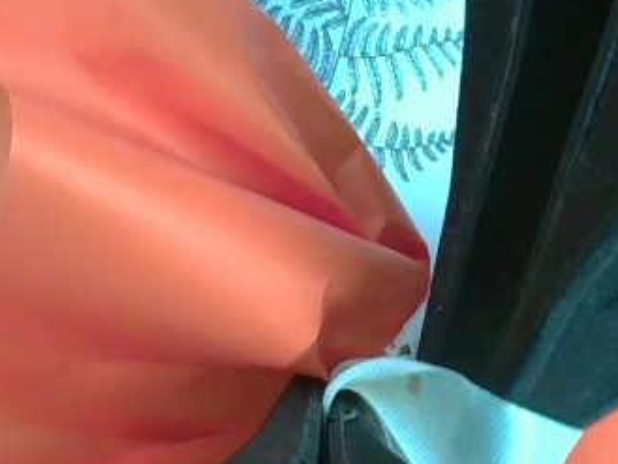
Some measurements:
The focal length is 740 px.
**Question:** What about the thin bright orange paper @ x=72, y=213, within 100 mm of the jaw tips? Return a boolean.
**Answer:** true

